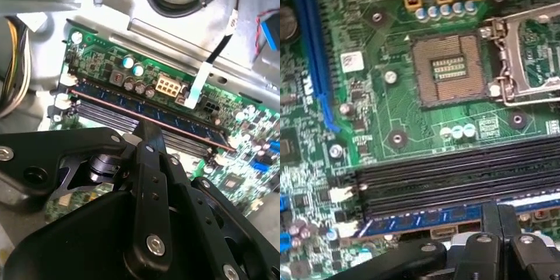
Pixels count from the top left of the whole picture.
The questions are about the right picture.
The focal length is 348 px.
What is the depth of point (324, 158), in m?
0.216
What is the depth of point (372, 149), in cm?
21.6
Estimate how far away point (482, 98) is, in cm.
21.3
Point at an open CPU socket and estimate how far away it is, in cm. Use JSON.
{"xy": [447, 68], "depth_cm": 21.3}
